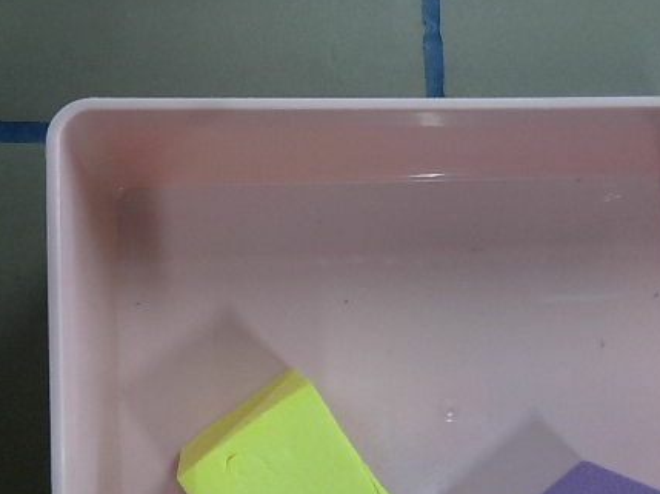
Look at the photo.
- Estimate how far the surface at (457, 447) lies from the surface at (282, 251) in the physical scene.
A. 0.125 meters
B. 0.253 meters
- A
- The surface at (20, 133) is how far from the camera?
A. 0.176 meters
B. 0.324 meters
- B
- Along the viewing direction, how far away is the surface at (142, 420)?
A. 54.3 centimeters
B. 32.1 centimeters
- B
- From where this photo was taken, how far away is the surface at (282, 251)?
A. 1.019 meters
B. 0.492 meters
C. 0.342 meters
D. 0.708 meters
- C
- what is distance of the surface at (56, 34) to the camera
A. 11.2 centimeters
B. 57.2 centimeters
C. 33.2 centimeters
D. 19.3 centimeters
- C
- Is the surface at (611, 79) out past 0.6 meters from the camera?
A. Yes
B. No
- B
